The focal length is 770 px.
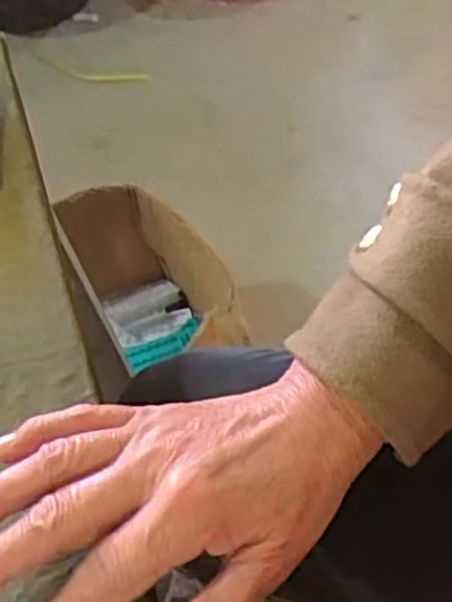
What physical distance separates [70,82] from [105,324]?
109.4 cm

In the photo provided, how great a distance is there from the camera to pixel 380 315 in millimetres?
320

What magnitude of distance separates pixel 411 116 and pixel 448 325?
4.092 feet

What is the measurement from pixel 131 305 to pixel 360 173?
1.780 feet

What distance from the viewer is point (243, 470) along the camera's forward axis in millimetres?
289

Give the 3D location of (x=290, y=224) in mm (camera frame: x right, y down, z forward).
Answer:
(117, -137, 1381)

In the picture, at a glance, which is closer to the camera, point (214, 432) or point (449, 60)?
point (214, 432)

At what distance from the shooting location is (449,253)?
0.313 m

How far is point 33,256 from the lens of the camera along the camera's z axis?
1.326 feet

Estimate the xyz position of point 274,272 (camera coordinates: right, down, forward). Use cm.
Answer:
(8.8, -5.1, 139.0)

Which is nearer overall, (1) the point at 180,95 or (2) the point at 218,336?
(2) the point at 218,336

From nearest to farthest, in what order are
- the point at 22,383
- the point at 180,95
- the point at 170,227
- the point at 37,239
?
the point at 22,383, the point at 37,239, the point at 170,227, the point at 180,95

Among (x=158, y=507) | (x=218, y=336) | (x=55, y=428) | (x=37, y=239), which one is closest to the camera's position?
(x=158, y=507)

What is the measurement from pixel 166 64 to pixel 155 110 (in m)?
0.144

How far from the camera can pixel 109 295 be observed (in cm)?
112.0

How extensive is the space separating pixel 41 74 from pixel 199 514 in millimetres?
1465

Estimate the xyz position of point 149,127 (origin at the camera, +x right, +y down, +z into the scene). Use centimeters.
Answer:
(-14.8, -33.9, 153.2)

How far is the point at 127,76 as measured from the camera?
1612 mm

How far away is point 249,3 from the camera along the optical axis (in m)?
1.699

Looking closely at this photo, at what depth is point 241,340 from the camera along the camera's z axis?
895mm

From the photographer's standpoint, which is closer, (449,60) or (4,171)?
(4,171)

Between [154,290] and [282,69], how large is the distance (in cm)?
68.1

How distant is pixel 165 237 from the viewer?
1030mm
